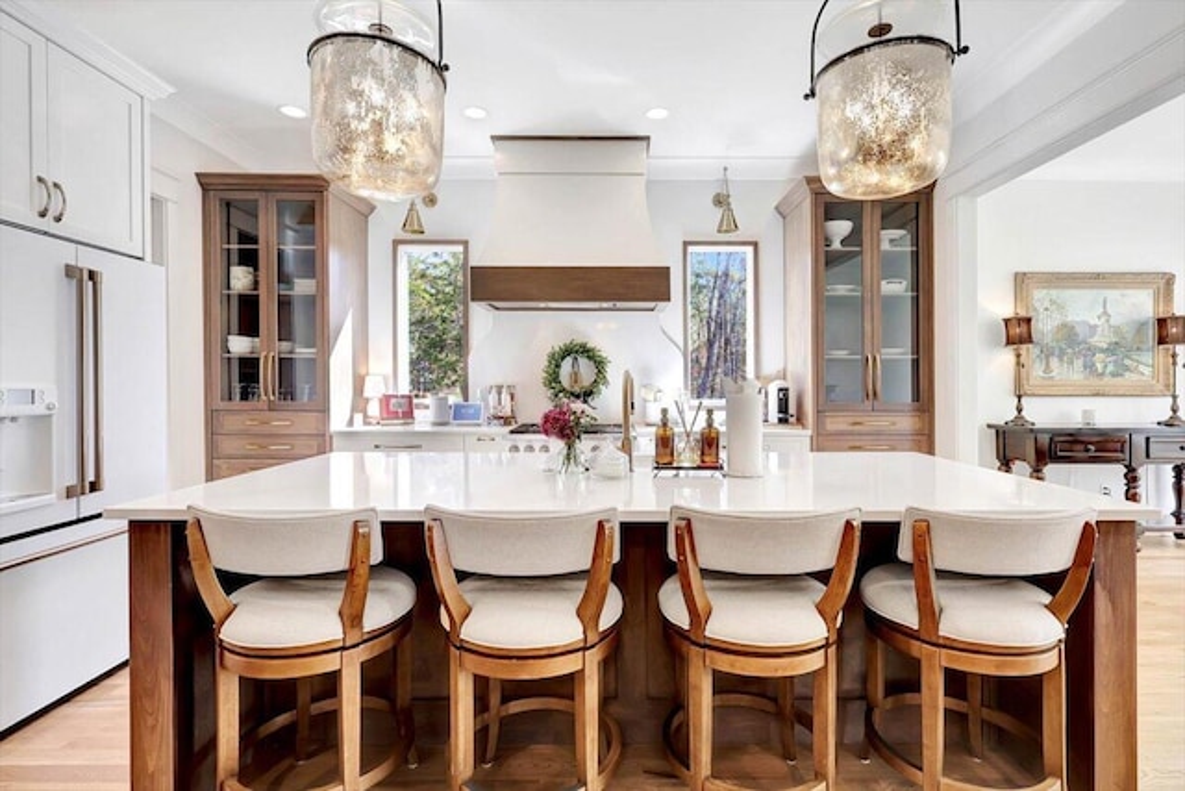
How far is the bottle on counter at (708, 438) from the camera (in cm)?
227.3
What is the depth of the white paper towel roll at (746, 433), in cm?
214.5
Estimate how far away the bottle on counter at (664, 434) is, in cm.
230.9
